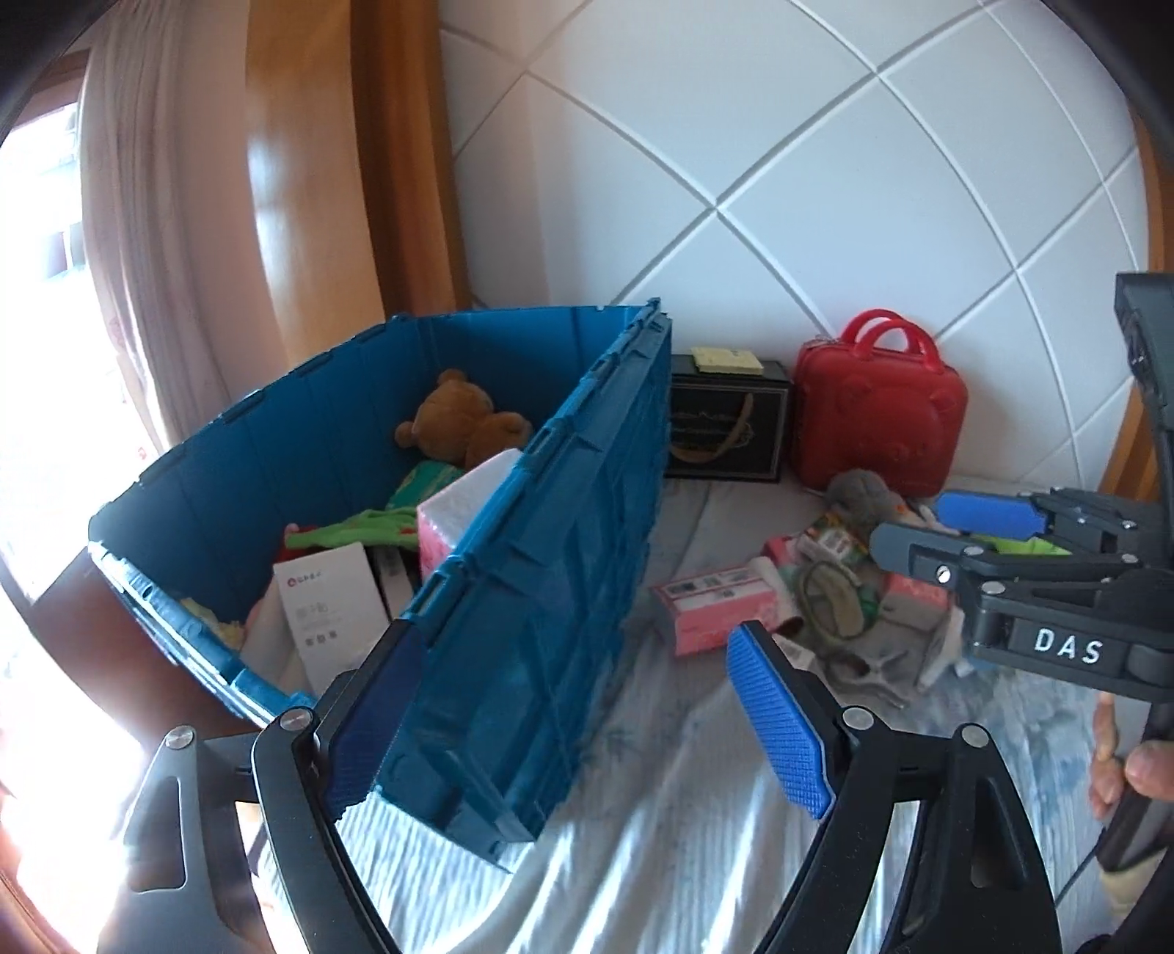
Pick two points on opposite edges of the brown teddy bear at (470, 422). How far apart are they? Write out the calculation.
Physical size ≈ 11.3 cm
Opposite edges: (442, 461), (489, 397)
Apparent size = √((489 - 442)² + (461 - 397)²) = 79 px
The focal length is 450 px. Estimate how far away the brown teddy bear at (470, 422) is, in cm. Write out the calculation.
Distance = focal length × physical size / apparent size = 450 × 11.3 / 79 = 64.4 cm
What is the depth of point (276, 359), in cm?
103.8
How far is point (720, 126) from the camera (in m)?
0.50
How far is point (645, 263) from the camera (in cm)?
68.0
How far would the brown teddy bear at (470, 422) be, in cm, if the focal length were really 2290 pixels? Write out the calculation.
Distance = focal length × physical size / apparent size = 2290 × 11.3 / 79 = 327.6 cm
